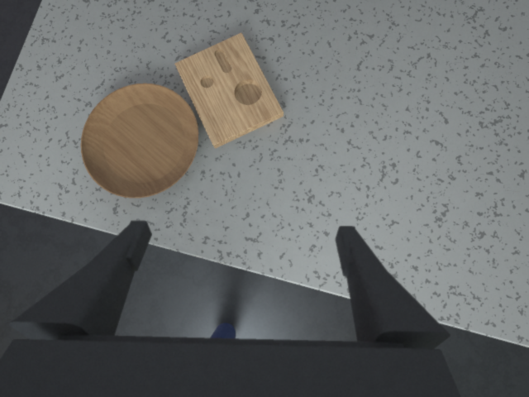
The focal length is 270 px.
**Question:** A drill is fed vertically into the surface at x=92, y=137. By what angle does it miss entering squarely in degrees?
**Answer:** 29 degrees

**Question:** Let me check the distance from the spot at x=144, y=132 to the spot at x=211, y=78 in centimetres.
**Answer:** 11.1 cm

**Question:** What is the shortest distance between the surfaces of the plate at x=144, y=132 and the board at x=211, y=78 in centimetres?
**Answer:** 0.6 cm

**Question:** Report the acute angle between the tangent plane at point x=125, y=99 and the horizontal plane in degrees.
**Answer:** 26 degrees

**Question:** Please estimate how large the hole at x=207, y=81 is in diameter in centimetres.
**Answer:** 1.7 cm

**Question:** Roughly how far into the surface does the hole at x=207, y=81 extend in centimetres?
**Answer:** 0.5 cm

